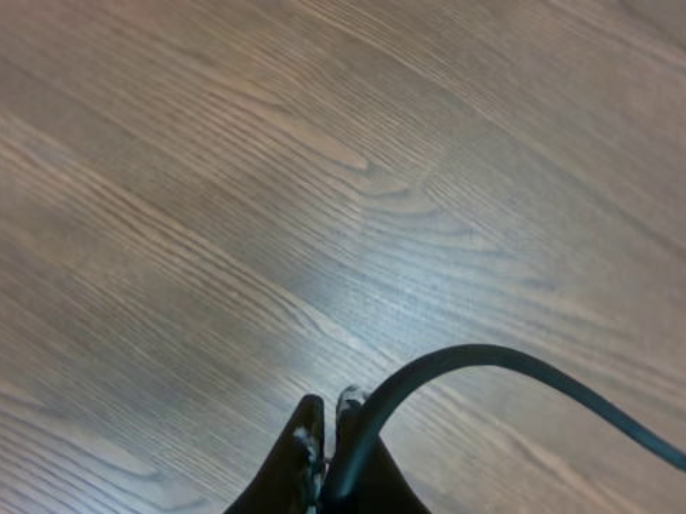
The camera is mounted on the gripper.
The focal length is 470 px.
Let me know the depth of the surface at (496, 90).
The depth is 15.7 in.
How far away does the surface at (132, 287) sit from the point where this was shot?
About 13.6 in from the camera.
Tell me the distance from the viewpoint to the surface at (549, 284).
The camera is 15.3 in from the surface at (549, 284).
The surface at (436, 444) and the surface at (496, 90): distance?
It's about 11.8 in.
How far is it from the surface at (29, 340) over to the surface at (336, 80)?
Around 12.1 in.
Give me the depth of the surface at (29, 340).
That's 13.1 in.
